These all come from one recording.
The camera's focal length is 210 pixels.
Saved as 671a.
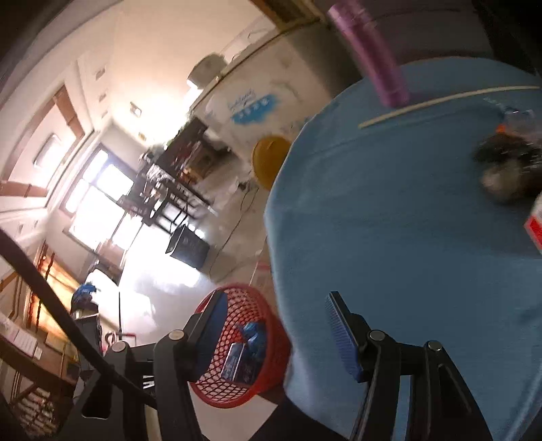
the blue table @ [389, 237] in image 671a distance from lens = 0.18 m.
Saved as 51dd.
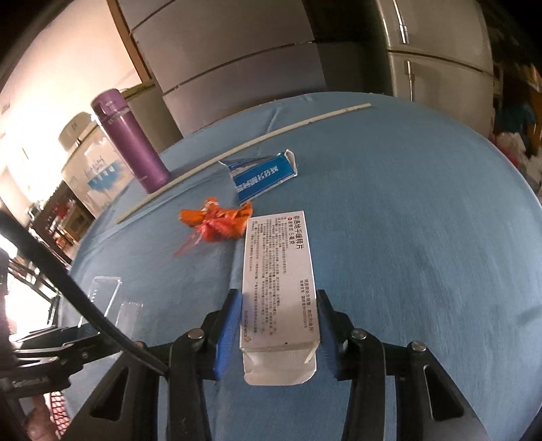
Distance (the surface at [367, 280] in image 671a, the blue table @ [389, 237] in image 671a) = 0.05 m.
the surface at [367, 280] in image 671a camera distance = 0.18 m.
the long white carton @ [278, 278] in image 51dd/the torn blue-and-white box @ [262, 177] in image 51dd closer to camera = The long white carton.
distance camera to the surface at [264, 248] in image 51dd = 0.15 m.
